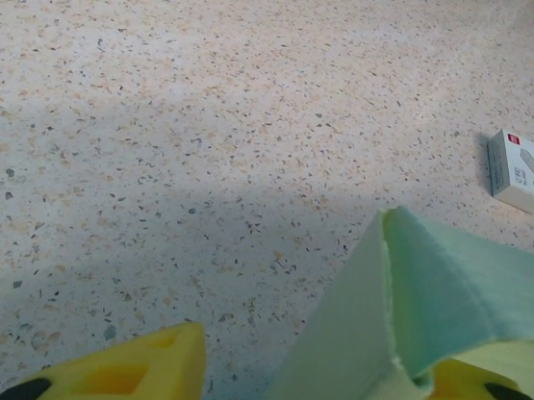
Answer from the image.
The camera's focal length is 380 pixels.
Which vertical edge of the picture, left or right, is nearest to the tag near (520, 172)?
[1] right
[2] left
1
Of the two sideways gaps around the paper box near (452, 293), is the gap to the left border the smaller one?
[1] yes
[2] no
2
If you guide a person sharing the camera's view toward the paper box near (452, 293) by clock directions, with 12 straight ahead, is it closer to 9 o'clock or 3 o'clock?
[1] 9 o'clock
[2] 3 o'clock
2
